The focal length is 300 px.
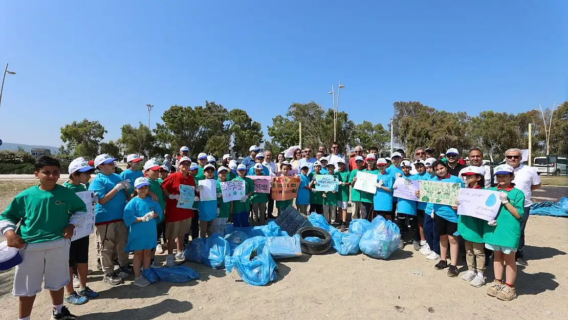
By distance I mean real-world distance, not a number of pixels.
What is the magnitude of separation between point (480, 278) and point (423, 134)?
101 feet

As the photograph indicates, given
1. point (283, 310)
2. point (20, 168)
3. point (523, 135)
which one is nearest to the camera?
point (283, 310)

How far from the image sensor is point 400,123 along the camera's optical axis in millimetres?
36812

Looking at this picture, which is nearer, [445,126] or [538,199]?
[538,199]

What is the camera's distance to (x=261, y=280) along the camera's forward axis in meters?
4.43

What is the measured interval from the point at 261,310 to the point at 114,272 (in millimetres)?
2376

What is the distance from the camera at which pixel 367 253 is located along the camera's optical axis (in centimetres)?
546

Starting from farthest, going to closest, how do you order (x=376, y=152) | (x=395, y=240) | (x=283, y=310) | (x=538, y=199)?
(x=538, y=199) → (x=376, y=152) → (x=395, y=240) → (x=283, y=310)

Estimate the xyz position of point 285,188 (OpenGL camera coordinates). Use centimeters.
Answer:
(4, -67, -703)

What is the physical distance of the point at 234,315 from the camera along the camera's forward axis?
143 inches

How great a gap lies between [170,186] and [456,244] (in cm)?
476

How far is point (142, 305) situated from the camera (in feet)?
12.5

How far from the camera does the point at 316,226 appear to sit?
21.0 feet

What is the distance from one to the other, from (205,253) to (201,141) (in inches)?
1364

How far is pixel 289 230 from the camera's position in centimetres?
649

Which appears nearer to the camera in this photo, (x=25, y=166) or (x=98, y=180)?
(x=98, y=180)

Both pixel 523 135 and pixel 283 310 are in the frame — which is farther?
pixel 523 135

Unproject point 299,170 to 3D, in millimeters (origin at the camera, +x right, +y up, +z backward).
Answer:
(408, -281, -7816)

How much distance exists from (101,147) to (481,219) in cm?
4435

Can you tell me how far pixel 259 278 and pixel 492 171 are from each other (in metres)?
5.73

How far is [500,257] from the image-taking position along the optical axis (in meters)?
4.05

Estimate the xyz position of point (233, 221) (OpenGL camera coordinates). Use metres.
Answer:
(-1.14, -1.38, -6.67)

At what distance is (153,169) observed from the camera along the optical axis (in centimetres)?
464
